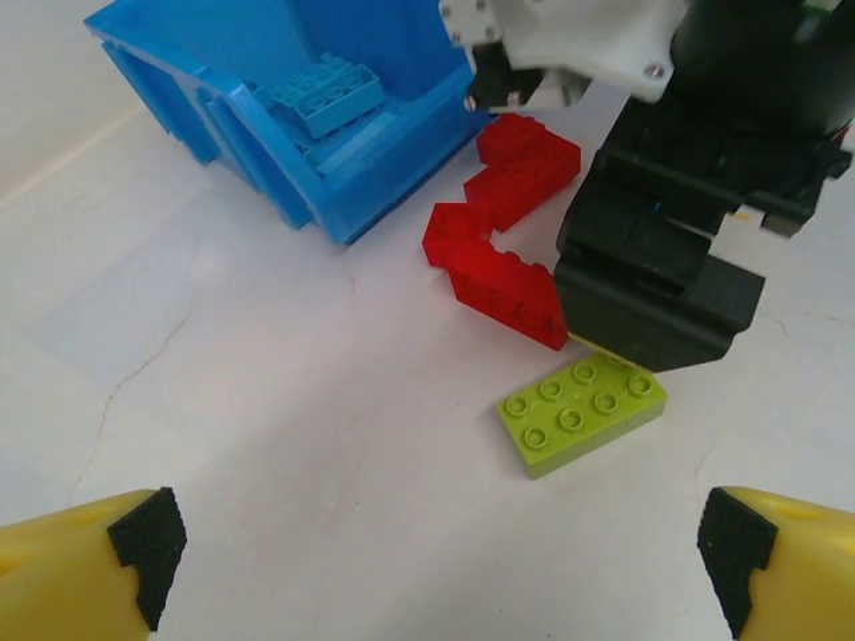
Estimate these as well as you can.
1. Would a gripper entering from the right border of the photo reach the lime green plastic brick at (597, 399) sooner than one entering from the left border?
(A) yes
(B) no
(A) yes
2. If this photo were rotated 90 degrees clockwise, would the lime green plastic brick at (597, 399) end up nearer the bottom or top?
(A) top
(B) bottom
(B) bottom
